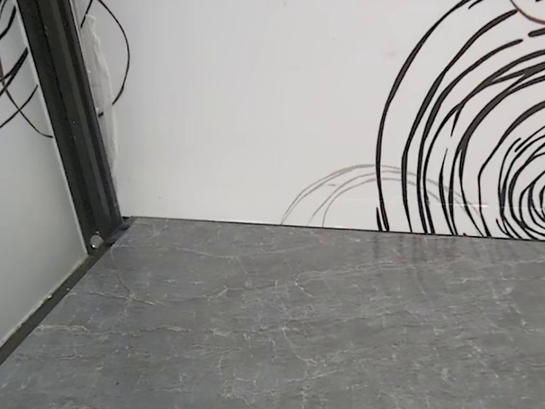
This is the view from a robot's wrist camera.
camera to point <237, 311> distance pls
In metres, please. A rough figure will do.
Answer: roughly 0.40 metres
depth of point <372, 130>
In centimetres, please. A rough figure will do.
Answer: roughly 50 centimetres
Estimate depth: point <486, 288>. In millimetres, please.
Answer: roughly 395 millimetres
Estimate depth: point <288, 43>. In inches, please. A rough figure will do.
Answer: roughly 20 inches
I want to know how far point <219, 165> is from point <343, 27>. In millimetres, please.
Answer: roughly 166 millimetres
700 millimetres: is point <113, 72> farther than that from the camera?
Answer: no
